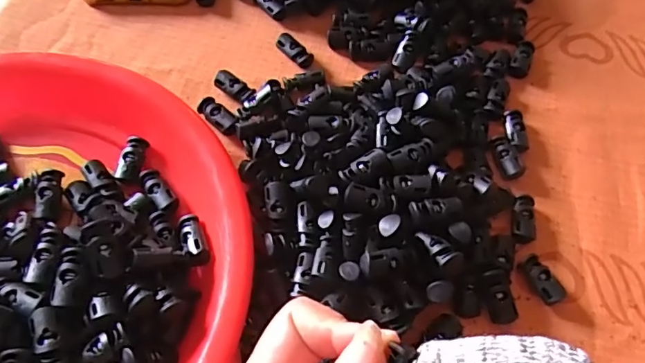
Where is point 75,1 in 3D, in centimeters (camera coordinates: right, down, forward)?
(-17.5, -12.7, 36.0)

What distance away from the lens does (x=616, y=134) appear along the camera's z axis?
324 mm

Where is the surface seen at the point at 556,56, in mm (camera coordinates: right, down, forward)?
(165, -88, 357)

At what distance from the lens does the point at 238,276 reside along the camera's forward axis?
9.64 inches

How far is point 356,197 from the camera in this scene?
0.263 metres

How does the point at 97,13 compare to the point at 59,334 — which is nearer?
the point at 59,334

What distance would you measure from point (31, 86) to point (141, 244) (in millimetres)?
128

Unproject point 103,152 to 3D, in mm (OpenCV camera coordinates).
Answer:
(-129, -17, 300)

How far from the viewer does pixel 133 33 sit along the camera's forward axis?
1.152 feet

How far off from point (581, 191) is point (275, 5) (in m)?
0.235

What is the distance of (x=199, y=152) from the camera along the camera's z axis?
28.2 cm

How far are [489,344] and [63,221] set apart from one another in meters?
0.222

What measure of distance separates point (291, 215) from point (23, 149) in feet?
0.542

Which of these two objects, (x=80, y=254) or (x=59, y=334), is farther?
(x=80, y=254)

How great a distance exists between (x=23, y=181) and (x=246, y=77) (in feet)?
0.473

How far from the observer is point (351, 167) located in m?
0.275

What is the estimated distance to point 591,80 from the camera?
349 mm

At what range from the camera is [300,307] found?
192mm

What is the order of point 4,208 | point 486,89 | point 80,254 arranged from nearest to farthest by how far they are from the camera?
point 80,254, point 4,208, point 486,89

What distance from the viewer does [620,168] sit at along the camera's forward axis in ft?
1.032

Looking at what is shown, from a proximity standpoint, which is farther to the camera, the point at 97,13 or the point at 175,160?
the point at 97,13

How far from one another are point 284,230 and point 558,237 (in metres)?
0.157

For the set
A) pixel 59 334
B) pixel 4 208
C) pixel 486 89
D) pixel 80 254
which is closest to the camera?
pixel 59 334
